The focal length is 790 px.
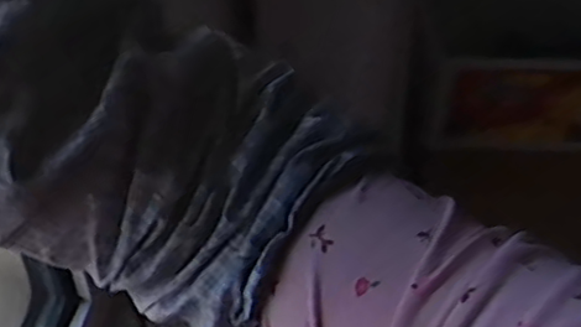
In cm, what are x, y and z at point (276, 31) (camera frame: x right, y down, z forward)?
(-1.9, -17.7, 106.9)

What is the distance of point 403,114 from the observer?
1119mm

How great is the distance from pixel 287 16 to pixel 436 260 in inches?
31.32

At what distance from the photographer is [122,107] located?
0.908 ft

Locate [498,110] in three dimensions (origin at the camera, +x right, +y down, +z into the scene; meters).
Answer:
(0.282, -0.071, 1.087)

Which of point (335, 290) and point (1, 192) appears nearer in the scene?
point (1, 192)

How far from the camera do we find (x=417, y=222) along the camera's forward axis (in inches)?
11.71

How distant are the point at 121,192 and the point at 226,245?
4.8 centimetres

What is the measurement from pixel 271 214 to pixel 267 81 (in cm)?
6.1

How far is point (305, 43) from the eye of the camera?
42.64 inches

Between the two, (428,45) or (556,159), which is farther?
(556,159)

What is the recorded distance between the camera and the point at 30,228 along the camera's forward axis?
303mm

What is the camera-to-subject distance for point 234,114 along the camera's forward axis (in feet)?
1.032

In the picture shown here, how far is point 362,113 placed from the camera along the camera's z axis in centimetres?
113.7

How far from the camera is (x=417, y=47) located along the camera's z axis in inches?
40.17

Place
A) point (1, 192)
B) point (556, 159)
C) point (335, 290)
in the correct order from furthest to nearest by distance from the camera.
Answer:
point (556, 159) > point (335, 290) > point (1, 192)

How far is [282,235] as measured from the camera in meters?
0.301

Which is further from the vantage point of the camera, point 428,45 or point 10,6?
point 428,45

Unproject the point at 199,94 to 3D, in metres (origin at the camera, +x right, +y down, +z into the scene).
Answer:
(-0.036, -0.027, 0.314)

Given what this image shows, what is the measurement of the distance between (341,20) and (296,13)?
0.201 ft

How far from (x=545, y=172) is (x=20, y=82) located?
40.11 inches

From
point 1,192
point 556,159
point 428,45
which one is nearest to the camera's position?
point 1,192

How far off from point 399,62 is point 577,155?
297mm
